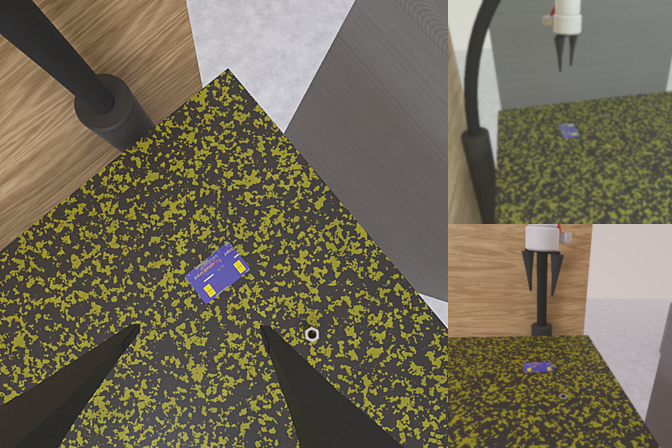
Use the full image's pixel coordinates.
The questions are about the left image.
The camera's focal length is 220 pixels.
Give the depth of the card near (217, 272) relative to the camera. Give it in centimeters. A rough figure will do.
=> Close to 34 cm.
Give the depth of the nut near (312, 337) relative to the camera. Give it in centimeters. A rough figure will do.
=> Close to 32 cm.
Give the depth of point (415, 63) relative to the camera. Give it in centimeters. A rough figure will do.
=> Close to 45 cm.
Give the depth of point (118, 319) relative to the camera. Give it in centimeters. A rough figure will do.
=> Close to 34 cm.
